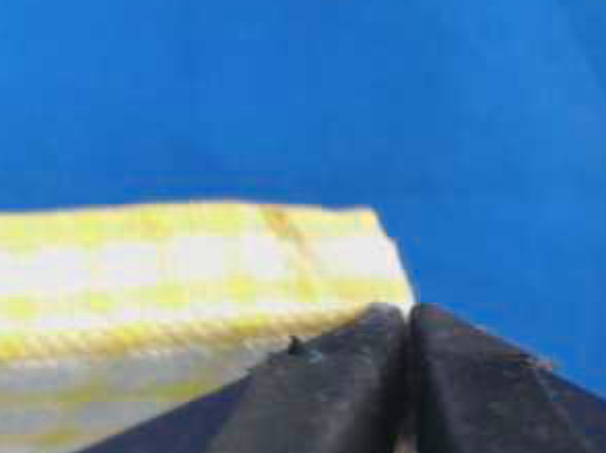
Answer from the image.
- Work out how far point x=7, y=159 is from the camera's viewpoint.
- Roughly 0.258 m.
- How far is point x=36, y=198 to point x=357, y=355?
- Roughly 0.139 m.
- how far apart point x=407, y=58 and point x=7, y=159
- Roughly 0.084 m.
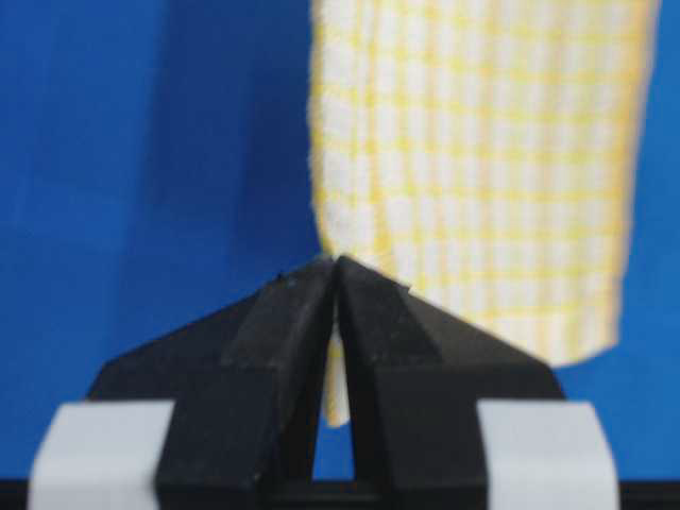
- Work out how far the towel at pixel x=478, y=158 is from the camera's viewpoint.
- Roughly 0.232 m.
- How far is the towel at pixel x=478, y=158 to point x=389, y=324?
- Roughly 0.149 m.
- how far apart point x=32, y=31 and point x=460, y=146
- Roughly 0.148 m.
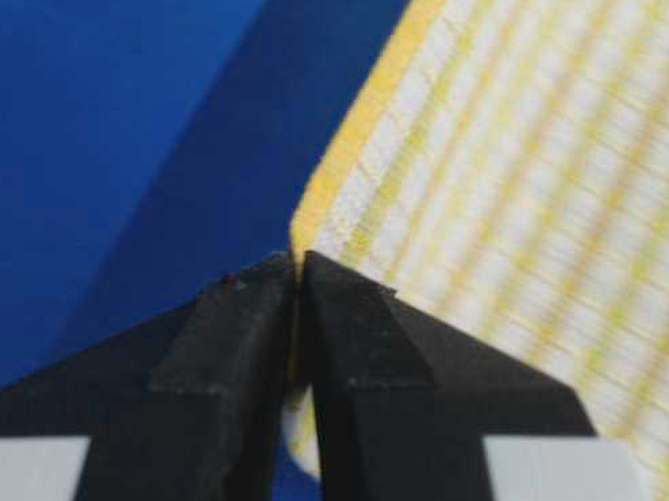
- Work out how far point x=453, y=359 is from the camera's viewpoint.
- Roughly 0.089 m.
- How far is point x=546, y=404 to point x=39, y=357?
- Roughly 0.152 m.
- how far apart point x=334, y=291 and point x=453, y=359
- Roughly 0.038 m.
